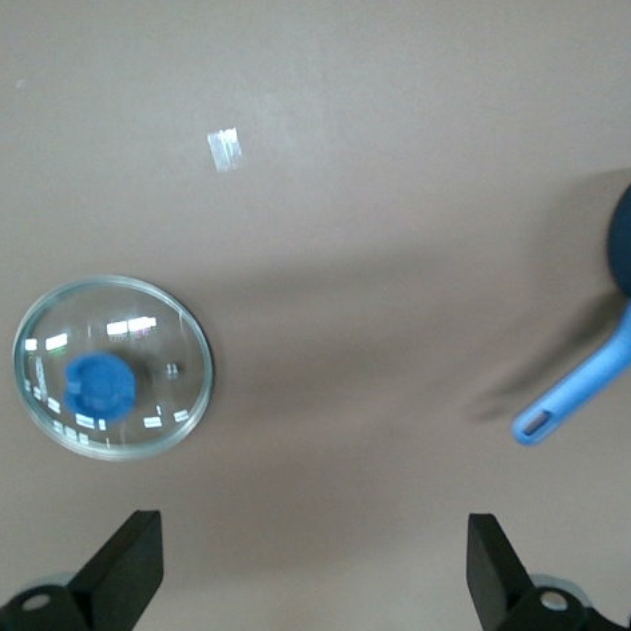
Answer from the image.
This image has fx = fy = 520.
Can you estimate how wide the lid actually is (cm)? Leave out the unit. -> 17.2
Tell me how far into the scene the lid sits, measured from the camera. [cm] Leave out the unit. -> 42.3
